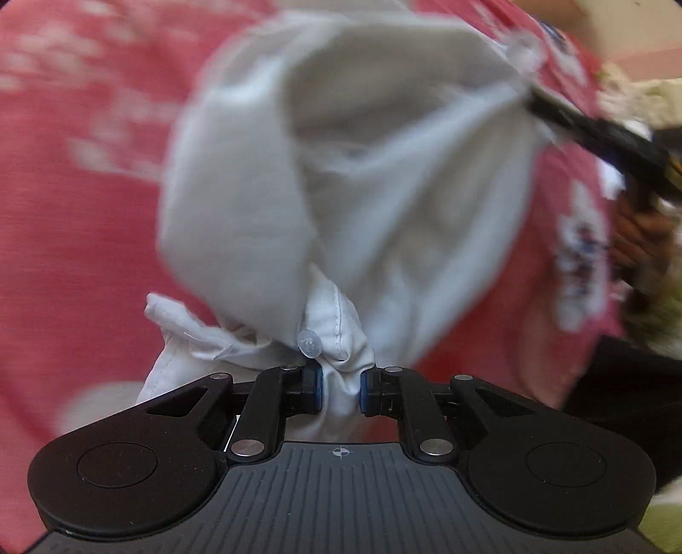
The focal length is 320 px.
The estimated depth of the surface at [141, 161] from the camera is 11.4 cm.
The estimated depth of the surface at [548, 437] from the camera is 5.6 cm.
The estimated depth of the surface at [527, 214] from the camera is 27.9 cm.
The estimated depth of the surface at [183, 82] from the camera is 12.0 cm.
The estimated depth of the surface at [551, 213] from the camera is 31.1 cm.
